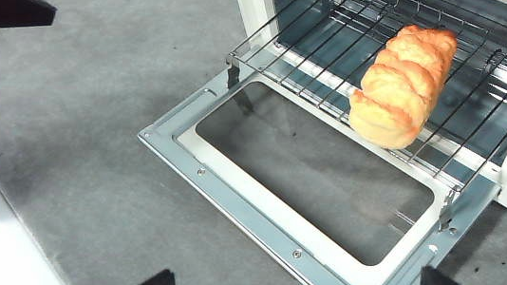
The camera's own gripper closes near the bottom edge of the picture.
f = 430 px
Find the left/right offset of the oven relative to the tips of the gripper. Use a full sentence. The lateral shift required before the jaws line up with the oven is 4.8 centimeters to the right.
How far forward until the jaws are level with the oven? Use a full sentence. Depth-wise, along the approach, the oven lies in front of the fingers by 25.2 centimeters.
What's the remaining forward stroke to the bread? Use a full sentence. In the gripper's forward direction, the gap from the tips to the bread measures 19.8 centimeters.
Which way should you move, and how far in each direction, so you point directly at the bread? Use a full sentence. Lining the jaws up with the bread requires a translation of 7.0 centimeters to the right and 1.5 centimeters up.
